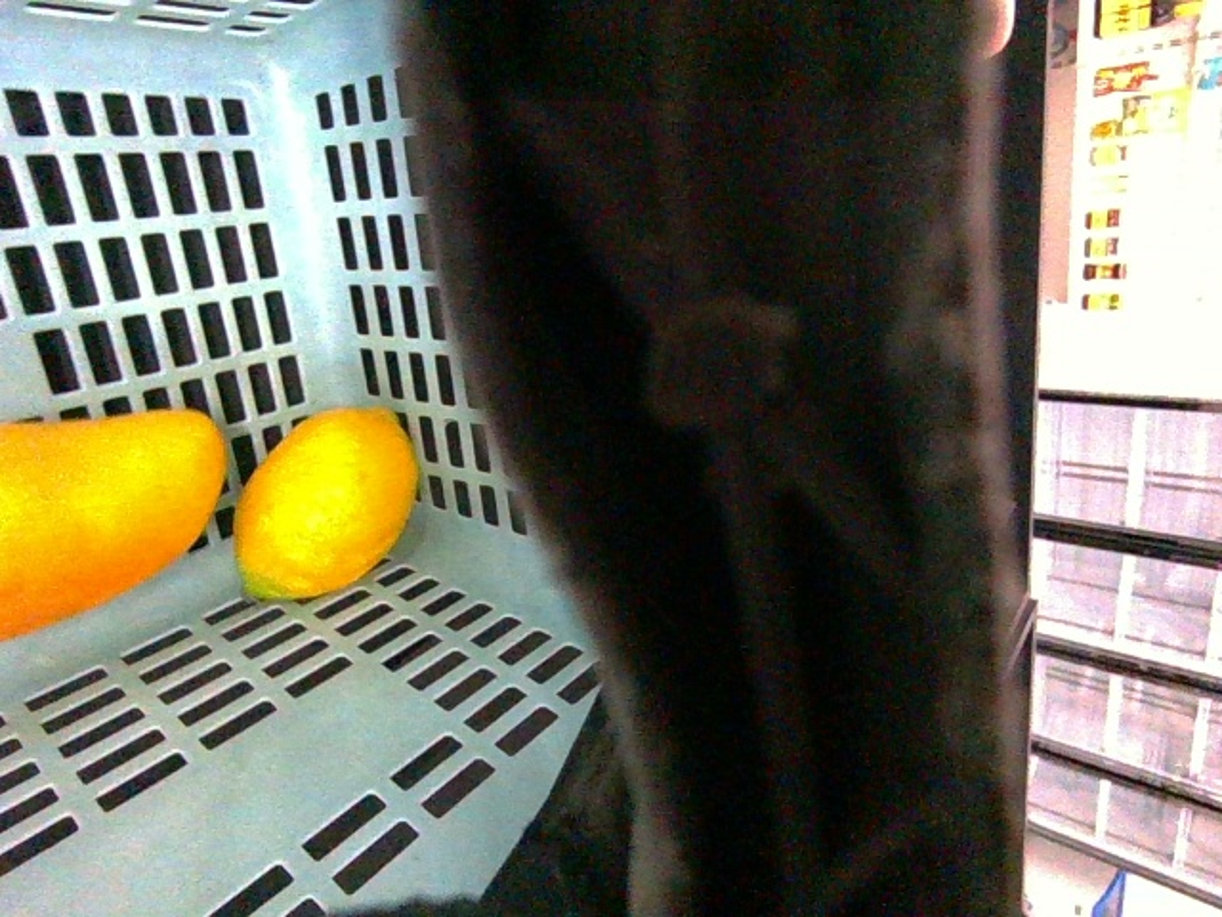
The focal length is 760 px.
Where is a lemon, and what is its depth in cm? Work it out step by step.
Location: (323, 501)
Edges: (234, 525), (419, 479)
Apparent size = √((419 − 234)² + (525 − 479)²) = 191 px
Real size ≈ 7.1 cm
Distance = focal length × real size / apparent size = 760 × 7.1 / 191 = 28.3 cm
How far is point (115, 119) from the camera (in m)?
0.255
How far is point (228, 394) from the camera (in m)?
0.297
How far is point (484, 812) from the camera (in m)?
0.213
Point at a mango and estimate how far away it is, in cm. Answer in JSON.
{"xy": [86, 512], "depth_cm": 22.9}
